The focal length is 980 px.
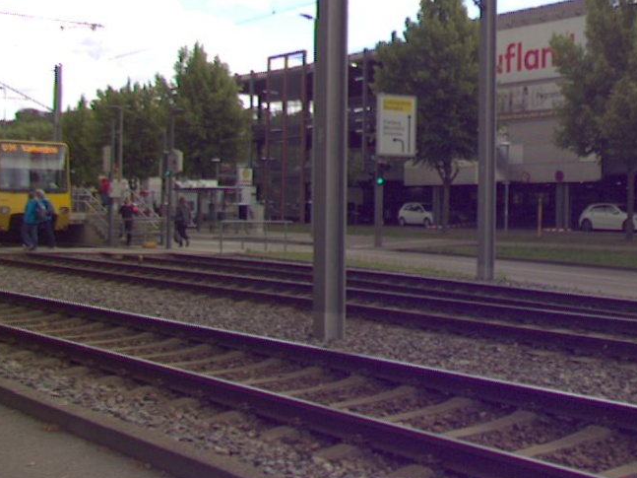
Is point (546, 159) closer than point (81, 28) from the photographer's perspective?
No

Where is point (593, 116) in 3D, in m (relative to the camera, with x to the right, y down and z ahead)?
(9.66, -4.16, 33.57)

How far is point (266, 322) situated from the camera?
39.4ft

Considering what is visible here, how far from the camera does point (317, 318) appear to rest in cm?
1268

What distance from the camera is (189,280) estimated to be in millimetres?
20157

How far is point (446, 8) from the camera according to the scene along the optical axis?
43357mm

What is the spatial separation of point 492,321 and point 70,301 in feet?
21.3

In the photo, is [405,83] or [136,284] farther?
[405,83]

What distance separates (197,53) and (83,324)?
2030 inches

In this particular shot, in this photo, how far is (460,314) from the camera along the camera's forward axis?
515 inches

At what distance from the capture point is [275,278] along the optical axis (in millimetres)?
20195

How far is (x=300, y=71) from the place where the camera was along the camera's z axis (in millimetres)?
69182

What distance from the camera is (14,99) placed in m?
44.5

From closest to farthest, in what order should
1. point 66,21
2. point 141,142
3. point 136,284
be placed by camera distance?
1. point 136,284
2. point 66,21
3. point 141,142

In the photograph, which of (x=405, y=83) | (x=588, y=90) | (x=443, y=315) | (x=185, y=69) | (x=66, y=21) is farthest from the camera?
(x=185, y=69)

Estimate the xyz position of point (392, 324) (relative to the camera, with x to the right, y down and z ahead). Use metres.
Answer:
(0.92, 1.01, 12.00)

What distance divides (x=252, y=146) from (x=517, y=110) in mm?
28189

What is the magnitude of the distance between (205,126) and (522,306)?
163 ft

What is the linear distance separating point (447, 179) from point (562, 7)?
38.6 feet

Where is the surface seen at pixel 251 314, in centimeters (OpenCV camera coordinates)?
(-80, 93, 1297)

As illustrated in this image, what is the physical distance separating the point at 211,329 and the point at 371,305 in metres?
2.78

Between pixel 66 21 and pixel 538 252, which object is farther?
pixel 538 252

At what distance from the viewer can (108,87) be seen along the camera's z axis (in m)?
71.7
